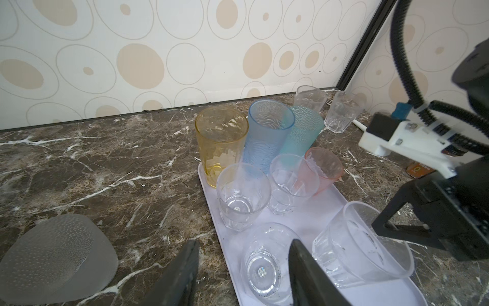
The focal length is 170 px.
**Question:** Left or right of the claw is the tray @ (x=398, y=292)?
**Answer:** right

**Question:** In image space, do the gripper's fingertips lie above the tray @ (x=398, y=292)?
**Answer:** yes

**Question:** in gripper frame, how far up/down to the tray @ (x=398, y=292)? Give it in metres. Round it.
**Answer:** 0.22 metres down

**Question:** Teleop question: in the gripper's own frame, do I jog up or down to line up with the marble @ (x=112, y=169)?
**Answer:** down

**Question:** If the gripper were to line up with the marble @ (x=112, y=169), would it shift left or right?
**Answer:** left

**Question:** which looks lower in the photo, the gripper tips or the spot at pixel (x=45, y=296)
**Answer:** the spot at pixel (x=45, y=296)

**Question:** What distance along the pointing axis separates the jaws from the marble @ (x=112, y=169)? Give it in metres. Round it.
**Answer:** approximately 0.24 metres

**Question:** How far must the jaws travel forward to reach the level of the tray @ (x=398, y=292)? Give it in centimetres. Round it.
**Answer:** approximately 9 centimetres

